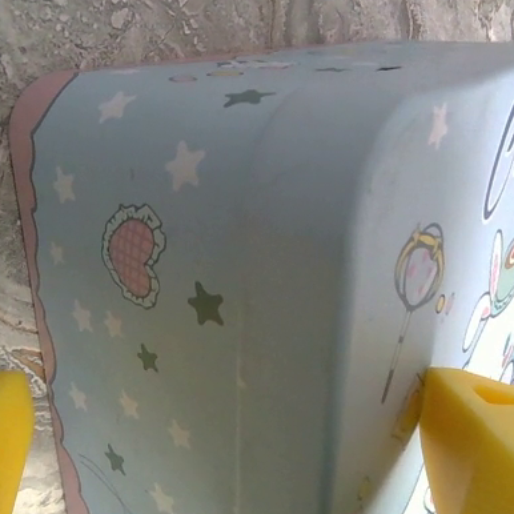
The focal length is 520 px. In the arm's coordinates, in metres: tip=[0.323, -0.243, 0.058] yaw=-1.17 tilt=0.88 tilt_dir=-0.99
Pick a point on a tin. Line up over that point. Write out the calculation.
Tin: at (286, 285)
Going straight down, the gripper lands at: (220, 401)
Offset right in the image ≈ -0.014 m (as if seen from straight overhead; perspective puts the point's pixel right of the landing spot)
Offset up in the image ≈ 0.034 m
Image right, in the arm's axes = (cos(yaw), sin(yaw)) = (cos(-1.17), sin(-1.17)) = (0.390, -0.921)
Image up, in the arm's axes = (-sin(yaw), cos(yaw)) = (0.921, 0.390)
Move = offset right · image right + offset up · image up = -0.014 · (0.390, -0.921) + 0.034 · (0.921, 0.390) = (0.026, 0.026) m
Goal = tip + move = (0.323, -0.243) + (0.026, 0.026) = (0.349, -0.217) m
Length of the move = √(0.026² + 0.026²) = 0.037 m
Lined up already (within 0.02 m)? 0.037 ≥ 0.02, so no
